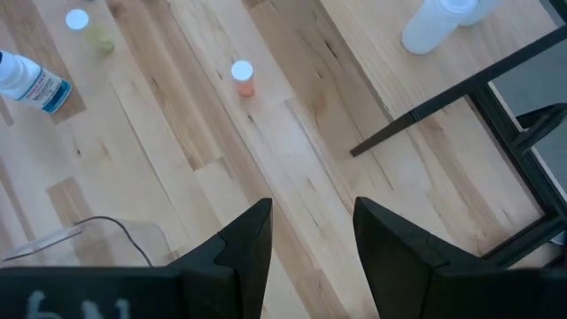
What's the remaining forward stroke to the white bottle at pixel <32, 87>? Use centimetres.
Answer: about 24.9 centimetres
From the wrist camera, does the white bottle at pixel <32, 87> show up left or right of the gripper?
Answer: left
